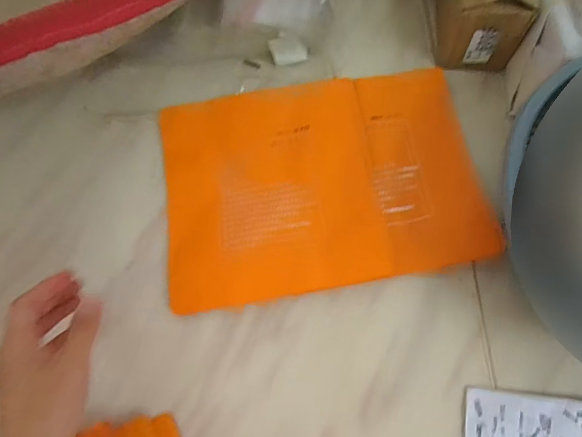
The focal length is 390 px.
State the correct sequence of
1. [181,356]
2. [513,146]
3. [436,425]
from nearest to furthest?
[513,146]
[436,425]
[181,356]

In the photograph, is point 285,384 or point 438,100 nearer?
point 285,384

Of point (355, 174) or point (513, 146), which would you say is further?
point (355, 174)

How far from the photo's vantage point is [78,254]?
0.43 meters

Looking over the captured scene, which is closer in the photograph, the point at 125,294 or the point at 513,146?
the point at 513,146

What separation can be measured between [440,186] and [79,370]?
371mm

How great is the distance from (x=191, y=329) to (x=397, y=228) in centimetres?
23.6

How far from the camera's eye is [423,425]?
34.9 cm

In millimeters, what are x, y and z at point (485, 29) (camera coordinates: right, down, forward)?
(215, -208, 406)

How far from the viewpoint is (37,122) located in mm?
490

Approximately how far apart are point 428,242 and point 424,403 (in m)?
0.16

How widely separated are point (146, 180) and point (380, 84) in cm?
29.0

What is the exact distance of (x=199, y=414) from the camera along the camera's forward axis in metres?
0.37

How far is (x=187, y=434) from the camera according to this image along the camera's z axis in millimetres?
369

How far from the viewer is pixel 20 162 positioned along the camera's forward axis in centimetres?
47.7

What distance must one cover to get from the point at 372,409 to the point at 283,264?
0.16 meters

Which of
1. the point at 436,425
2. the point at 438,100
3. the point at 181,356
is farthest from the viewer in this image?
the point at 438,100

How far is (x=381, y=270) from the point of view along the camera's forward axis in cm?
39.7

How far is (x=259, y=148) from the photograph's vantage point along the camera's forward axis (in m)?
0.44

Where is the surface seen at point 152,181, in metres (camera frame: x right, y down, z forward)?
(-0.154, -0.042, 0.454)

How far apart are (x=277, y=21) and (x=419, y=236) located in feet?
0.99

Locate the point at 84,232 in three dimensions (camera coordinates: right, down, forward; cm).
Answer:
(-22.1, 1.5, 44.2)

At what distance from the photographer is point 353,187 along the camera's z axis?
421mm
